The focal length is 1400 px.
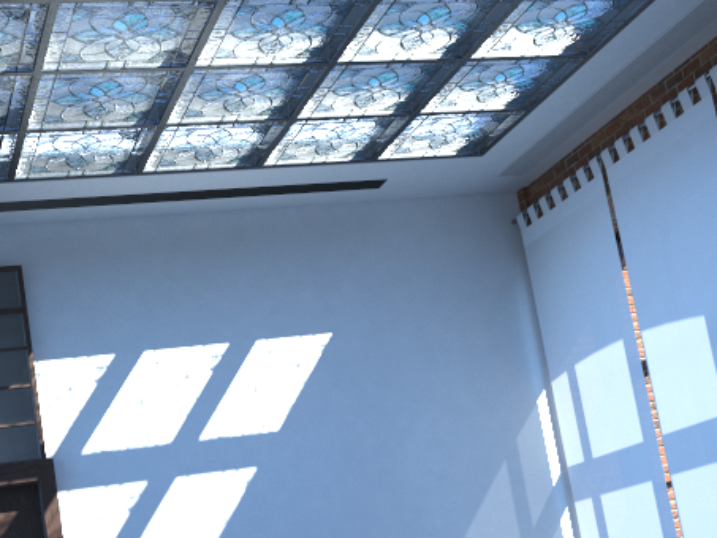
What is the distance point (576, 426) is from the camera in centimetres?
962

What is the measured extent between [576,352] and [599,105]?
174 cm

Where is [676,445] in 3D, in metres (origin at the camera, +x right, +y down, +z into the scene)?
(1.92, 1.07, 8.48)

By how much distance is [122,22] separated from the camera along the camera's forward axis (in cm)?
660

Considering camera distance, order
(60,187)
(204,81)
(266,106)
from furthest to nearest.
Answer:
(60,187), (266,106), (204,81)

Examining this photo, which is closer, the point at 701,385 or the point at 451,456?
the point at 701,385

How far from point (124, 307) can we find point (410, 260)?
2.08 meters

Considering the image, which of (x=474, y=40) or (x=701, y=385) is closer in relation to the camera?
(x=474, y=40)

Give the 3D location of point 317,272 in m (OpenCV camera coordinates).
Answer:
(-0.29, 0.03, 9.71)

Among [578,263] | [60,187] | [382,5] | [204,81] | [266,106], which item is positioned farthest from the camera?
[578,263]

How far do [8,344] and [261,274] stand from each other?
1.78 meters

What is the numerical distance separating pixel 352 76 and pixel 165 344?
247cm

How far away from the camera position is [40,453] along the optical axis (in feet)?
28.6

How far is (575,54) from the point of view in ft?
26.2

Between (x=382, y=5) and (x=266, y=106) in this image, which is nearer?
(x=382, y=5)

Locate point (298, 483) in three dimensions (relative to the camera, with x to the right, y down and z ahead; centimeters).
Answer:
(-40, 142, 923)

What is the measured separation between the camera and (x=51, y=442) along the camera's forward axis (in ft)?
28.9

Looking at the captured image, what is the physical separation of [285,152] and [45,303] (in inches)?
73.2

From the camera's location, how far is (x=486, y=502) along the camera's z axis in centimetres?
962

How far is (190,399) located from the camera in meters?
9.17

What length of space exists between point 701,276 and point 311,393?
276 centimetres

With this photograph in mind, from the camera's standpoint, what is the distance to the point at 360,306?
9.75 metres

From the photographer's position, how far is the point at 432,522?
946cm
